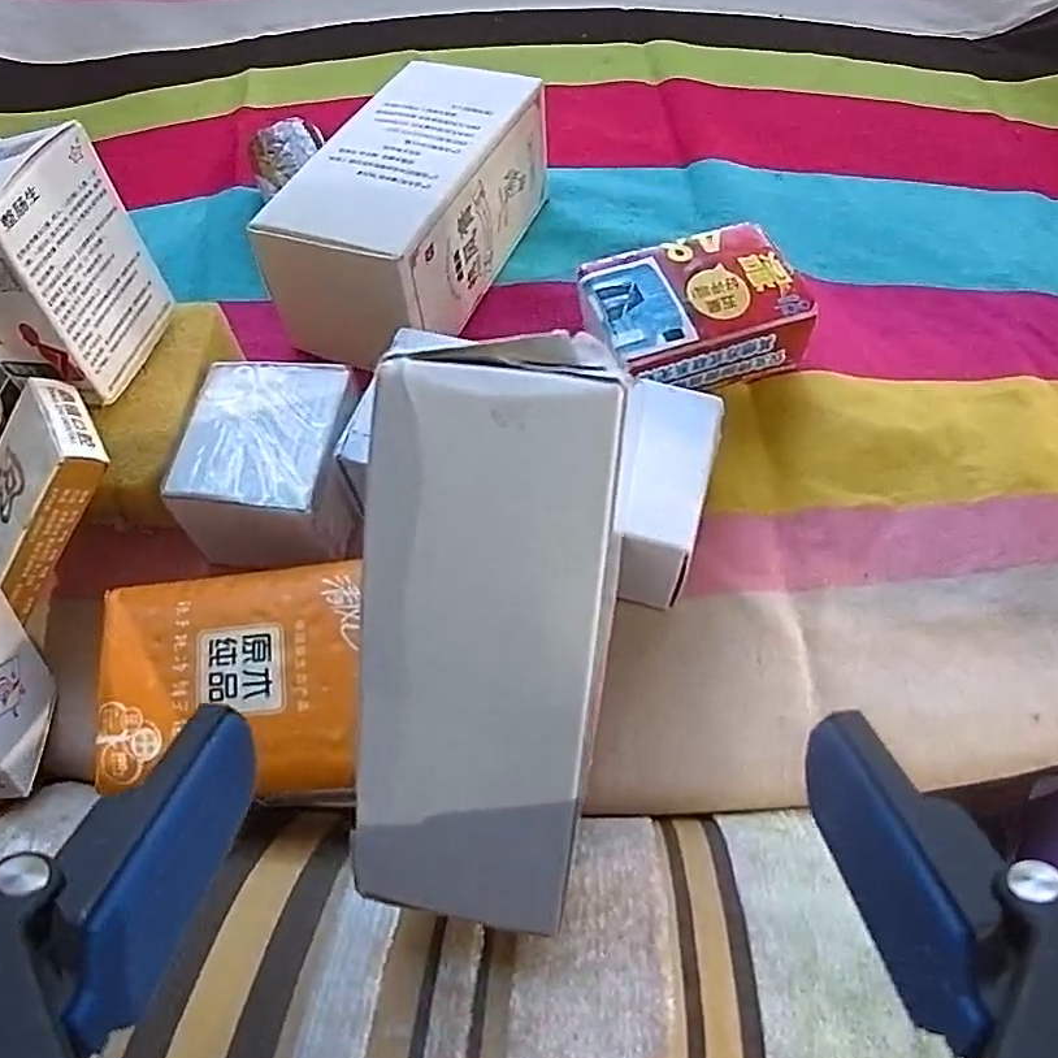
Compared to the large white box located at (404, 219), does the striped cloth located at (911, 115) lie to the left or the right in this wrist-camera image?
[A] right [B] left

A

The tall grey-white carton located at (489, 621) is where the red-and-blue box located at (697, 309) has to end up. Which way does it move, left or right?
[A] right [B] left

B

Considering only width, is the tall grey-white carton located at (489, 621) too wide to pass between fingers opened to 8 cm?
[A] No [B] Yes

A

camera-relative depth of the large white box located at (404, 219) versus the tall grey-white carton located at (489, 621): farther or closer?
[A] closer [B] farther

B

From the camera's point of view, does the tall grey-white carton located at (489, 621) need to move closer or farther to get to the striped cloth located at (911, 115)?
[A] farther [B] closer

A

When the striped cloth located at (911, 115) is moved to the red-and-blue box located at (697, 309), is the motion up or down in the image?
[A] up [B] down

B

Is the tall grey-white carton located at (489, 621) located up or down from the striped cloth located at (911, 115), as seen in the picture?
[A] down [B] up

A

is the striped cloth located at (911, 115) closer to the camera than the red-and-blue box located at (697, 309) or farther? pick one please
[A] closer [B] farther

B

